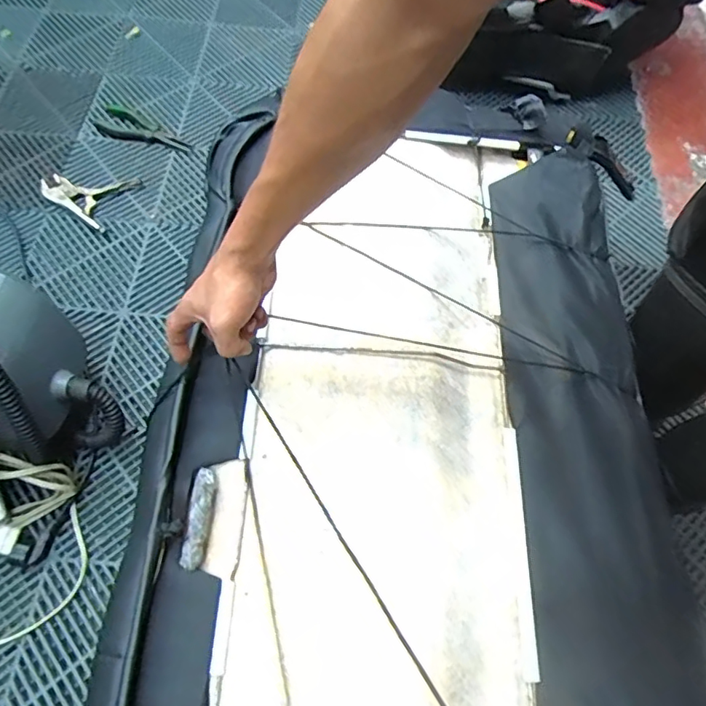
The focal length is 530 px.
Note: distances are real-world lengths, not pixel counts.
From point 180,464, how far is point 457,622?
316mm

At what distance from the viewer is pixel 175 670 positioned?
0.471m

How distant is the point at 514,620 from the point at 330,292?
42.2cm

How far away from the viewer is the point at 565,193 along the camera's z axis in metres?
0.764

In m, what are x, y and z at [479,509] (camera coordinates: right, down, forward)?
(0.136, 0.169, 0.575)

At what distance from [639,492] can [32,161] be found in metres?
1.141

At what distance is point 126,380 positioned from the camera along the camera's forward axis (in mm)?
849

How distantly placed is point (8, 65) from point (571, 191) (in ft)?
3.703

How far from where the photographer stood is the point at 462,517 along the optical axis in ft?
1.854

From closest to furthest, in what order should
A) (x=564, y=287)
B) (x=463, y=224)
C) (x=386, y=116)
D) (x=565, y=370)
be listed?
1. (x=386, y=116)
2. (x=565, y=370)
3. (x=564, y=287)
4. (x=463, y=224)

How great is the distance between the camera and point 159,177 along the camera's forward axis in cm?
103.1

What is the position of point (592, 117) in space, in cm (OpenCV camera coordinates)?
(51.9, -50.9, 115.5)

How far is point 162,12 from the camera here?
1166 mm

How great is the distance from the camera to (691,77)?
1.255m

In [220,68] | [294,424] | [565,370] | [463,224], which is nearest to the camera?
[294,424]

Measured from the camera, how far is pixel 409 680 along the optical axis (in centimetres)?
49.3

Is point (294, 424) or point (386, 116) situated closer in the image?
point (386, 116)

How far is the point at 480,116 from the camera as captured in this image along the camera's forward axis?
0.800m

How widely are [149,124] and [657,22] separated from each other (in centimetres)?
97.6

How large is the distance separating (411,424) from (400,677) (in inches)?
9.47

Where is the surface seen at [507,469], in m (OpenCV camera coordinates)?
(0.175, 0.131, 0.605)

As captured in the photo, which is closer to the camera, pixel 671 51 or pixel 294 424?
pixel 294 424

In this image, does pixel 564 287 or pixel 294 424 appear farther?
pixel 564 287
